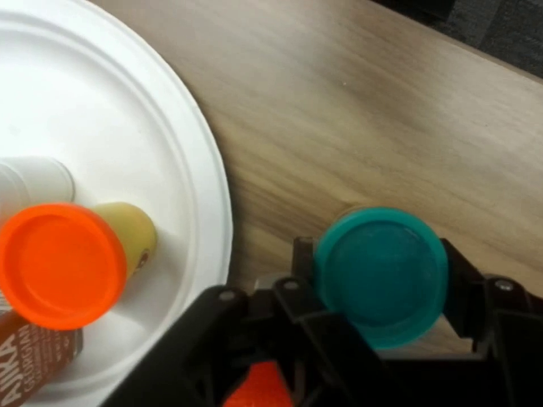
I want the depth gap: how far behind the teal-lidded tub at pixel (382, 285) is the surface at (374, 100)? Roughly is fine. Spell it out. Five centimetres
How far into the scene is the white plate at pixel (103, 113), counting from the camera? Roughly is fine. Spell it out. Twenty-one centimetres
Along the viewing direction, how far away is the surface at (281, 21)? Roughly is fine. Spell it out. Twenty centimetres
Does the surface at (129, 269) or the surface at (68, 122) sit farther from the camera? The surface at (68, 122)
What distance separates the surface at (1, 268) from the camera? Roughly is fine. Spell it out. Seventeen centimetres
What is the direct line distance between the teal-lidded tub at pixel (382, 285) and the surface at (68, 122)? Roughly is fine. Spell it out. Seventeen centimetres
